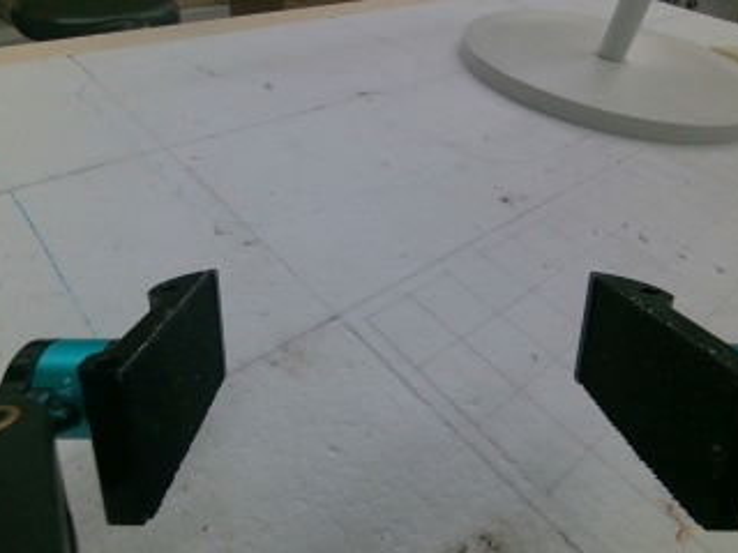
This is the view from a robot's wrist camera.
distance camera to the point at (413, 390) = 14.3 cm
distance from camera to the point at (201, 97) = 26.6 cm
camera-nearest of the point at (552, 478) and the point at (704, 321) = The point at (552, 478)
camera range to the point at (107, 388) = 6.3 cm
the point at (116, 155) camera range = 21.5 cm
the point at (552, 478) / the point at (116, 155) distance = 20.8 cm
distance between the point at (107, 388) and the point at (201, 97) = 23.8 cm
